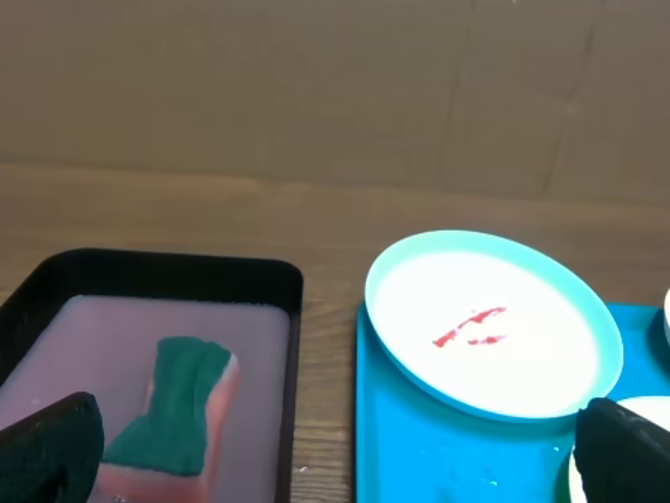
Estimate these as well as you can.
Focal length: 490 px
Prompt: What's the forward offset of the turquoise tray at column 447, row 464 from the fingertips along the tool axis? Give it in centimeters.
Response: about 12.0cm

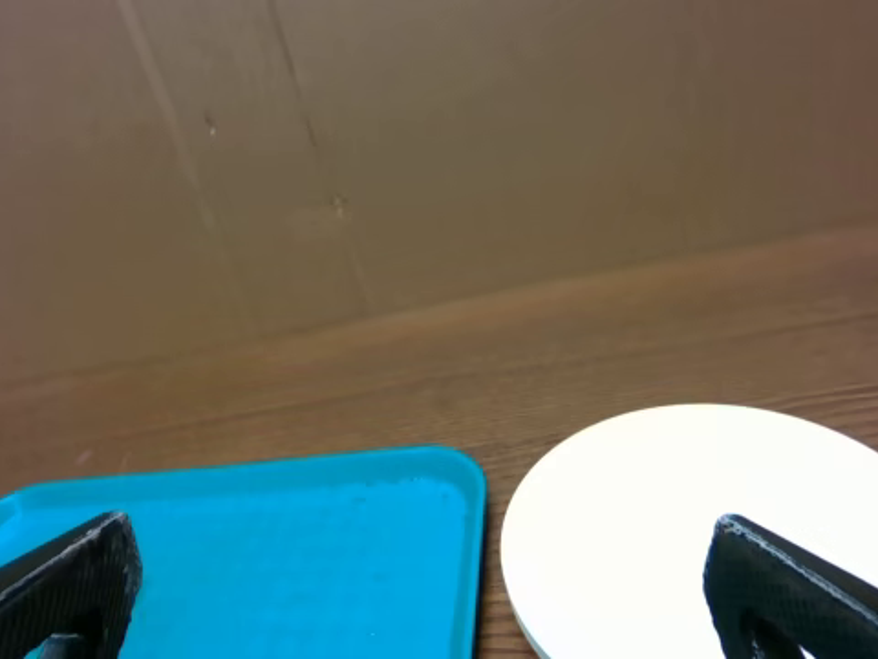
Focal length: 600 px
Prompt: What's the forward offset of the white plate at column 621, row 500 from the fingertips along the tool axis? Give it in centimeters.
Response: about 18.1cm

